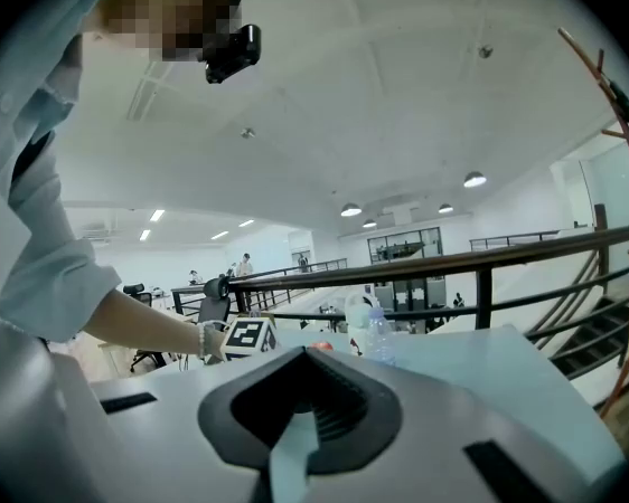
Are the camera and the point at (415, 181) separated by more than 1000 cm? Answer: no
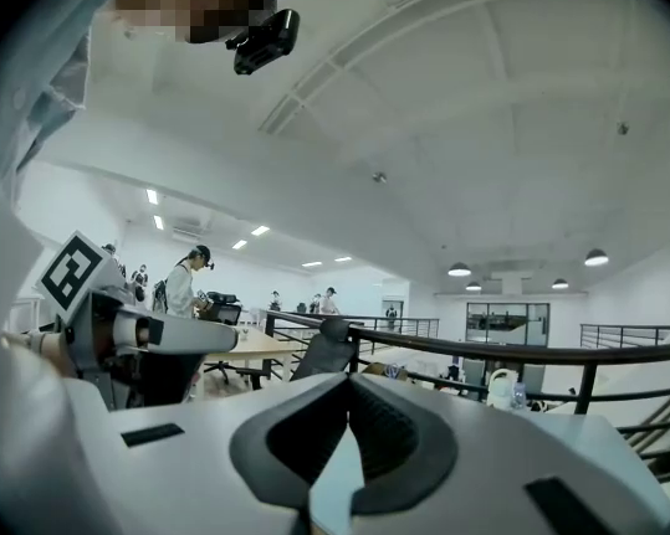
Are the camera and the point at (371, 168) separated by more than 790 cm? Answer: no
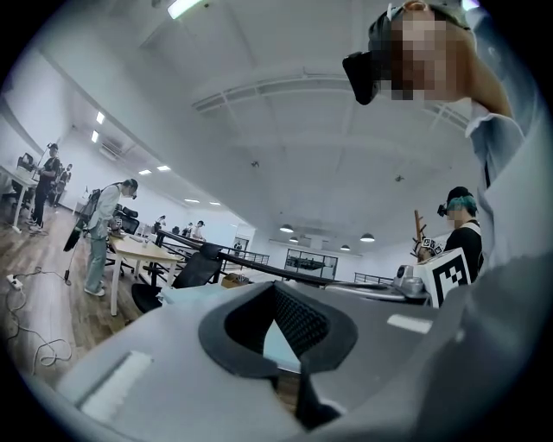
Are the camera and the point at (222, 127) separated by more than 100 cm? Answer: yes
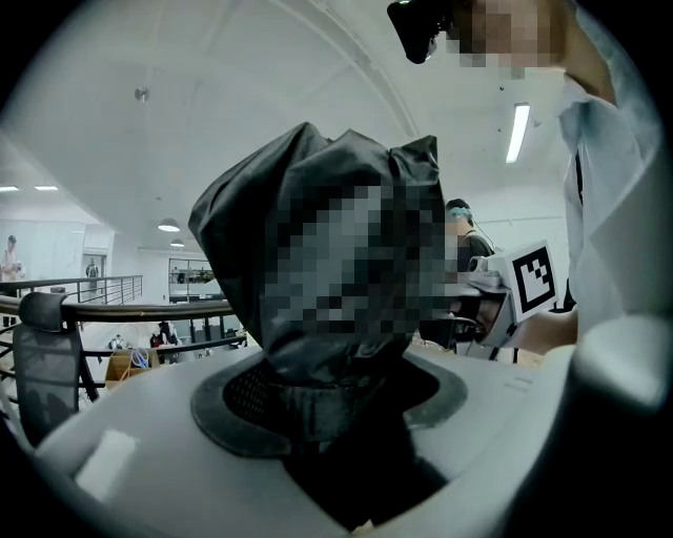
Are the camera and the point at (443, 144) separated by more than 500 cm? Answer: no
